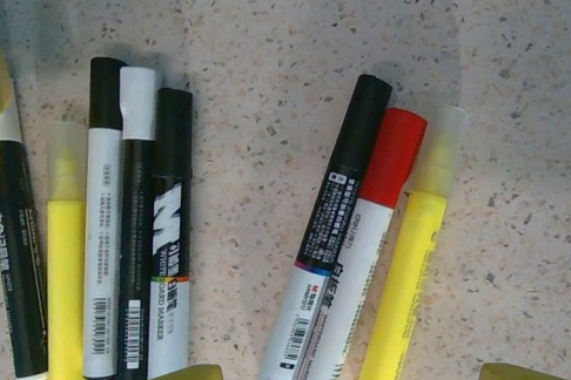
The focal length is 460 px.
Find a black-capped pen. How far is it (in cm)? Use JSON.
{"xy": [324, 249], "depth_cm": 18.4}
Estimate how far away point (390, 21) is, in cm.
19.4
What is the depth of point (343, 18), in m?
0.197
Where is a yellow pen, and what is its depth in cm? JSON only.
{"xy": [401, 306], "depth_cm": 18.0}
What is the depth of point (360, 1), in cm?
19.6
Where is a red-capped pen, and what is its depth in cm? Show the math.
Pixel: (351, 283)
Edges: (333, 274), (368, 286)
Apparent span = sqrt((368 - 333)^2 + (286 - 274)^2) = 37 px
True span: about 1.4 cm
Distance = focal length * true span / apparent span = 460 * 1.4 / 37 = 17.4 cm
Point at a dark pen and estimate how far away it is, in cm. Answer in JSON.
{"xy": [12, 249], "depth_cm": 20.2}
